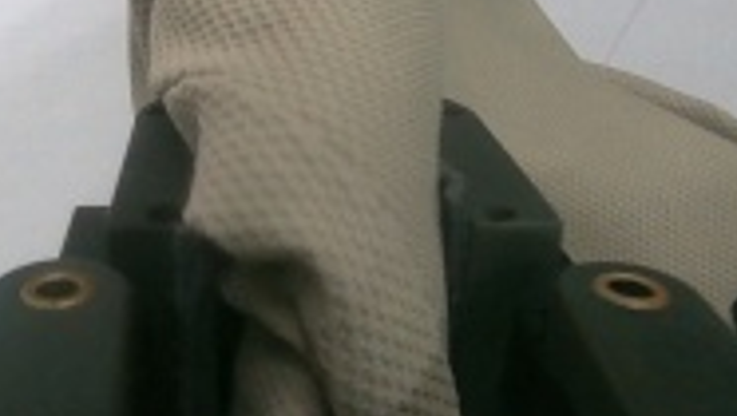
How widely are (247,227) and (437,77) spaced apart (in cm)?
3.3

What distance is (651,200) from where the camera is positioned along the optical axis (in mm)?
151

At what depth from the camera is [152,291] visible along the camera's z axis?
0.08 meters

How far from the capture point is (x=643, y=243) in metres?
0.15

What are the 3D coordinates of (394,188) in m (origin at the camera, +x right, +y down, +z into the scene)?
(0.002, -0.002, 0.085)

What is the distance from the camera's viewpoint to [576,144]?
15.2 cm

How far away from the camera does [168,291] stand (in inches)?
3.23

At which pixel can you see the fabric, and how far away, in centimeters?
(330, 227), 8.0 centimeters

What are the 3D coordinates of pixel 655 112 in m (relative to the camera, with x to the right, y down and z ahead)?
(0.049, -0.016, 0.160)

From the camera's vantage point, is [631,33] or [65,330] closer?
[65,330]

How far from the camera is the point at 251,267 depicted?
0.275 ft

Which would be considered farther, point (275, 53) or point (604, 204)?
point (604, 204)

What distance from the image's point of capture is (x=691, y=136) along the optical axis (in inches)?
6.24

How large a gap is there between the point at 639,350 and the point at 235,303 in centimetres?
3.8

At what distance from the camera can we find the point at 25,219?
0.20m

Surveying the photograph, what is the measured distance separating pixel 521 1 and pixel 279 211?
10.5cm

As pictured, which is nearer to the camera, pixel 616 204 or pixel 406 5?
pixel 406 5

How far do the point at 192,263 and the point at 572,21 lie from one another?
0.24m
